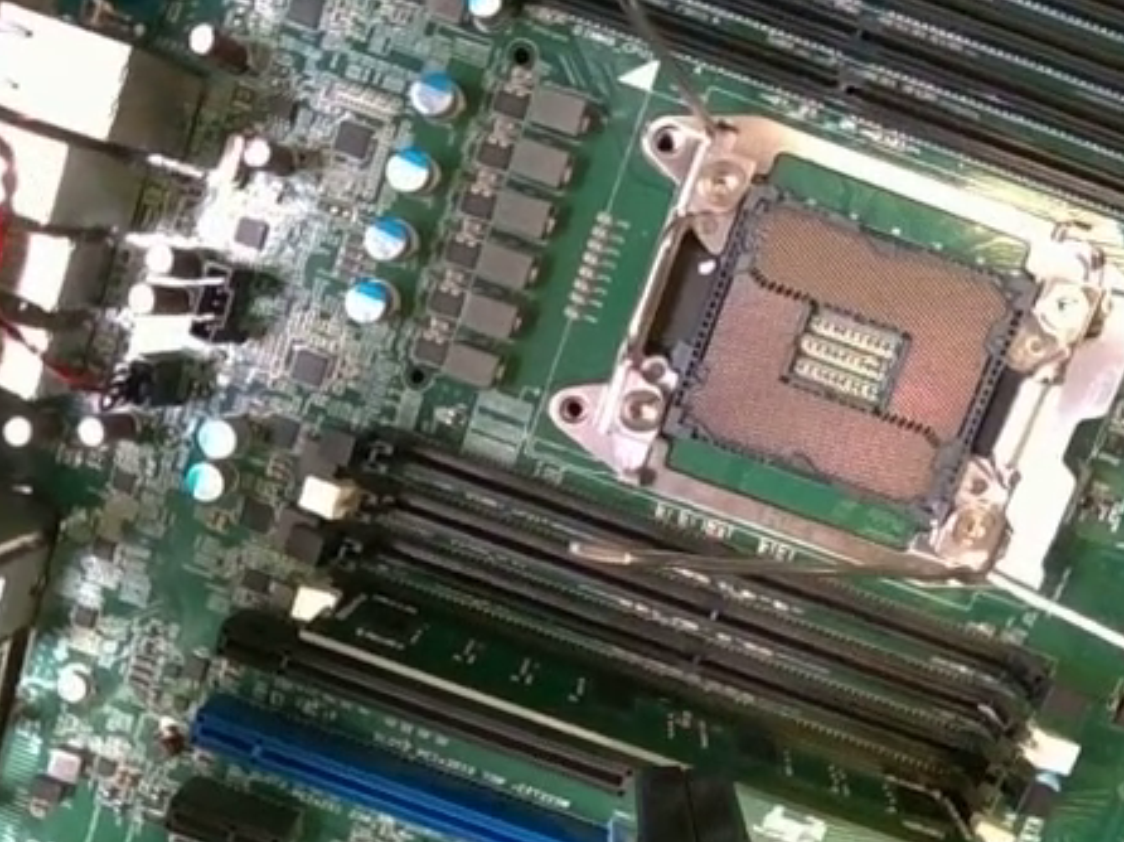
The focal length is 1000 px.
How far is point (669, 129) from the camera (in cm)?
19.4
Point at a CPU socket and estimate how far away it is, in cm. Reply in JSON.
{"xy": [906, 379], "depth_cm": 19.6}
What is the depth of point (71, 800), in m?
0.218
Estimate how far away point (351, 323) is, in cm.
20.1
